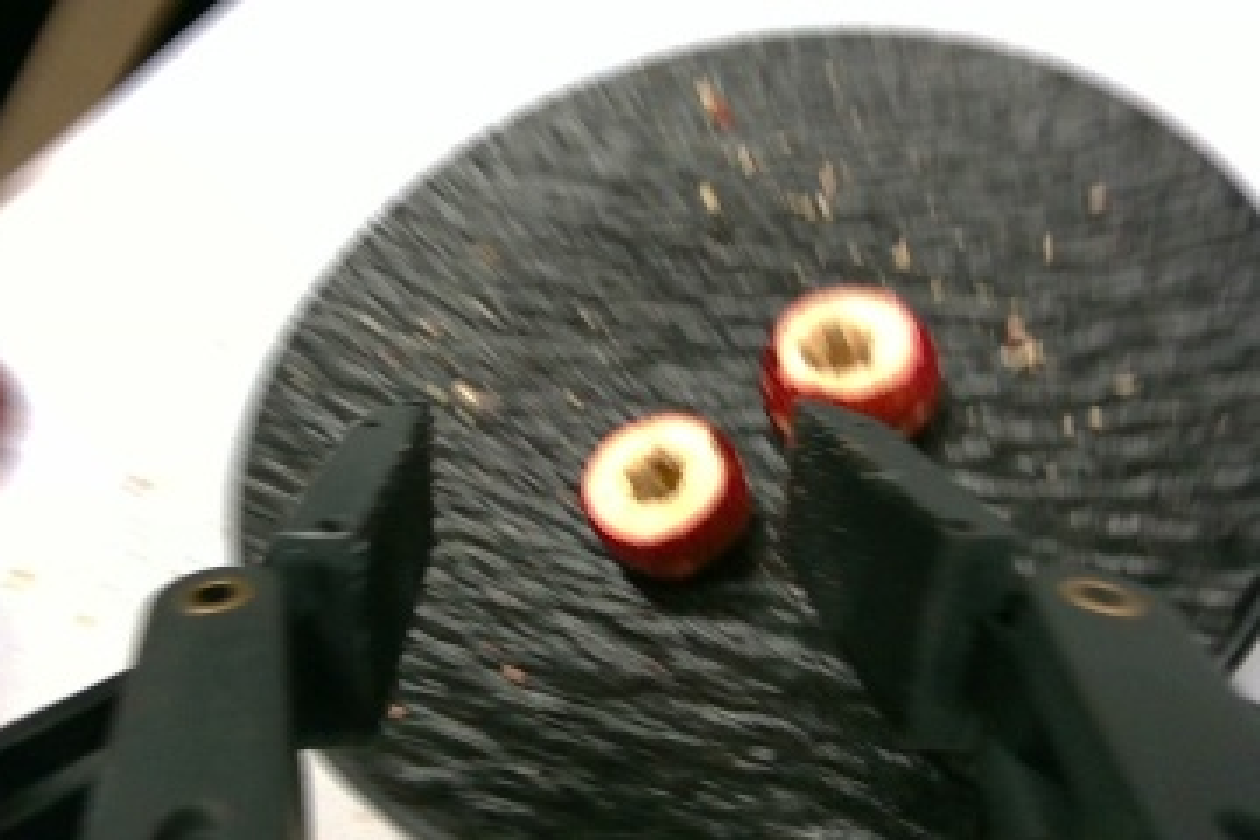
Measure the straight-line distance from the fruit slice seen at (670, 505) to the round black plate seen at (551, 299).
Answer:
Roughly 3.2 inches.
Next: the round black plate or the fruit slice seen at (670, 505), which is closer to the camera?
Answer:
The fruit slice, it seems.
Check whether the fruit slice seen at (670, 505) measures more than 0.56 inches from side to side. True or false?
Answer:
true
